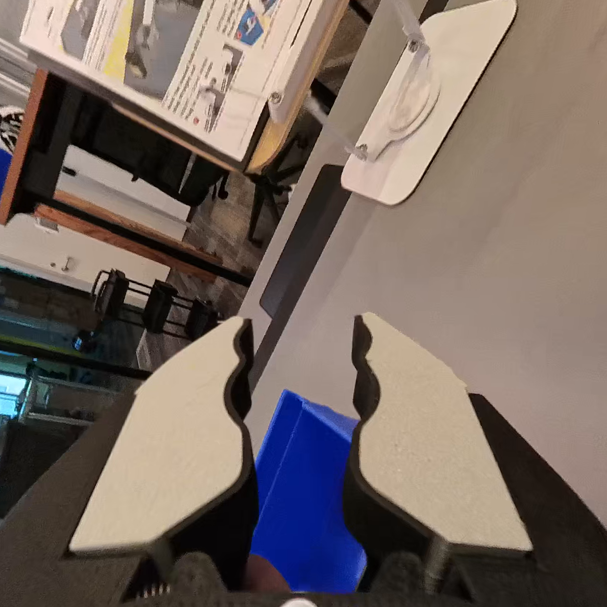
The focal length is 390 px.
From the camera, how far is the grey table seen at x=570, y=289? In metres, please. 0.293 metres
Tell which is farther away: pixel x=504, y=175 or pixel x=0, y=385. pixel x=0, y=385
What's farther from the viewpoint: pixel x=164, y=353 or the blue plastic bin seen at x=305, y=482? pixel x=164, y=353
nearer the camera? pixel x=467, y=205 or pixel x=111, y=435 pixel x=111, y=435
